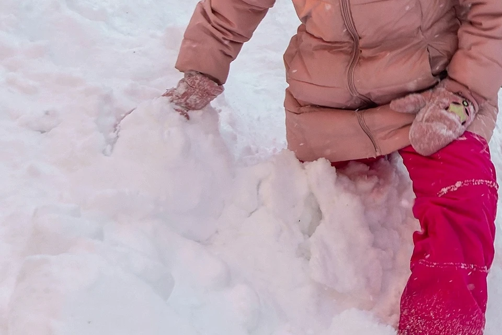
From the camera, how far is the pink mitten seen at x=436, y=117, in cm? 121 centimetres, roughly.
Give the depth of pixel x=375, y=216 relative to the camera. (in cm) The camera is 130 centimetres from pixel x=375, y=216.
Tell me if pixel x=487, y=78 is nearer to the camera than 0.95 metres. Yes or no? No.
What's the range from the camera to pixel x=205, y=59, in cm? About 134 centimetres.
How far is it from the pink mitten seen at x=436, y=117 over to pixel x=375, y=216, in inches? 9 inches or so.
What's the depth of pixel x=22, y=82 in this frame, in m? Approximately 1.42 metres.
